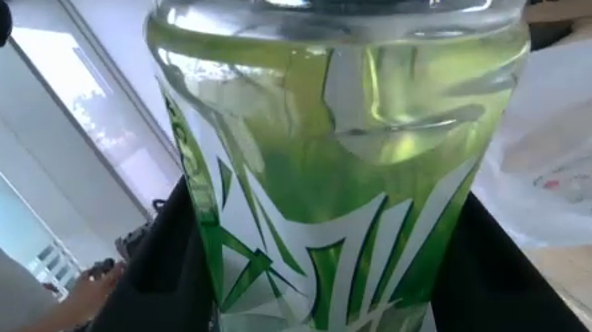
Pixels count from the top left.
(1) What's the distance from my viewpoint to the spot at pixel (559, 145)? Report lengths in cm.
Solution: 47 centimeters
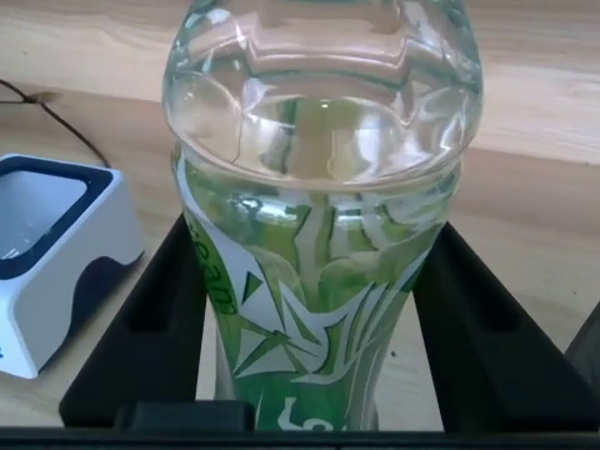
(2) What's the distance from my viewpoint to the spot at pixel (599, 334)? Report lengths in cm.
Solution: 20 centimeters
